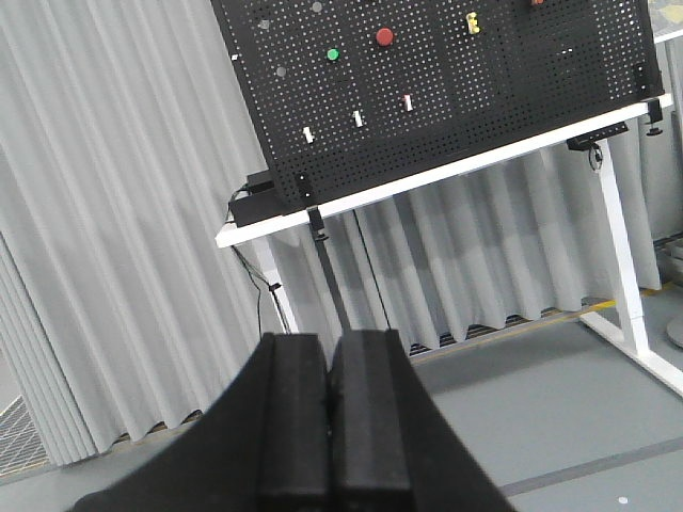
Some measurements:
[INFO] nearer the camera, the surface at <212, 481> or the surface at <658, 298>: the surface at <212, 481>
[INFO] closer one (the surface at <551, 90>, the surface at <47, 453>): the surface at <551, 90>
[INFO] distance the surface at <551, 90> to the surface at <658, 298>: 3.9 ft
[INFO] additional distance the surface at <212, 317> beyond the surface at <476, 28>: 2.7 ft
[INFO] estimated depth of the surface at <57, 444>: 6.8 ft
[INFO] point-to-point distance the surface at <57, 444>–the surface at <476, 28>: 6.9 ft
